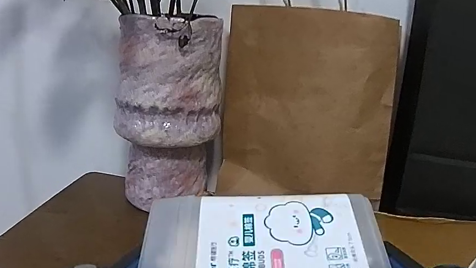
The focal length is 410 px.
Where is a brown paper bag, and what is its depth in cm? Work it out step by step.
Position in the image: (308, 77)
Edges: (227, 63), (395, 77)
Size in pixels = √((395 - 227)² + (77 - 63)²) = 169 px
True size ≈ 20.4 cm
Distance from the camera = focal length · true size / size in pixels = 410 · 20.4 / 169 = 49.5 cm
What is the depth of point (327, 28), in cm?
45.6
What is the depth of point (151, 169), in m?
0.479
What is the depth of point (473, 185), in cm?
42.1
